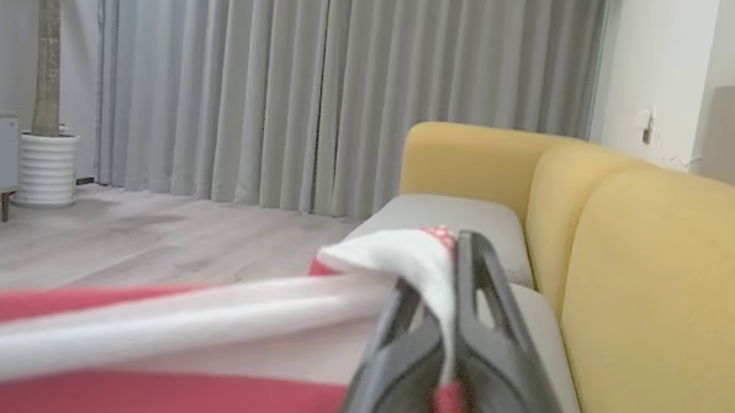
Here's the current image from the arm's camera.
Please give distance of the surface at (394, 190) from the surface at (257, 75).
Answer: 1.05 m
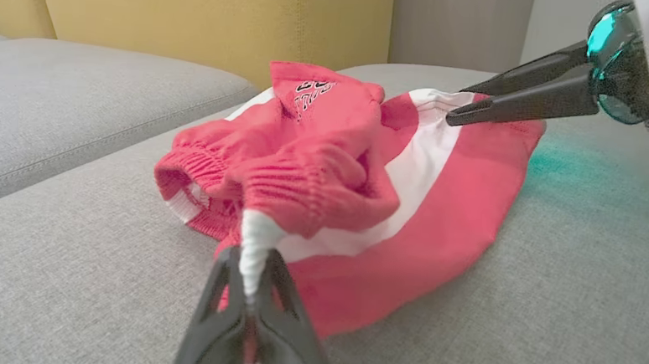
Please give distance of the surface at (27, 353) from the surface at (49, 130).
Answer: 0.43 m
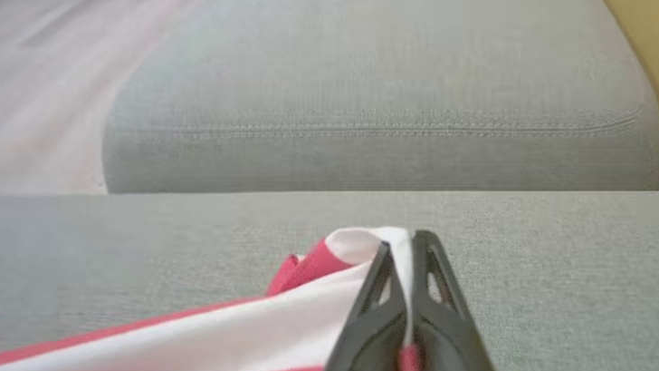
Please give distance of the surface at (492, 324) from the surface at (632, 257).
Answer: 0.09 m
